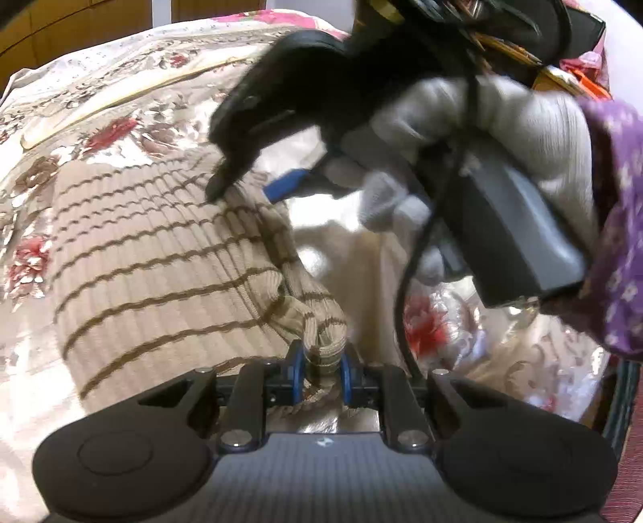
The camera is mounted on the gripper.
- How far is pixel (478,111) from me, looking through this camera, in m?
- Approximately 0.095m.
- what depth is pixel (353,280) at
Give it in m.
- Approximately 0.234m.
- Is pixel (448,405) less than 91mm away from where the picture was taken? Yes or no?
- Yes.
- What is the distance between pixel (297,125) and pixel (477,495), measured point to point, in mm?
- Approximately 173mm.
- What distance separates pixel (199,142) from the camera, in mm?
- Approximately 307mm.
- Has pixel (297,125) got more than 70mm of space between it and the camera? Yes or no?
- Yes.
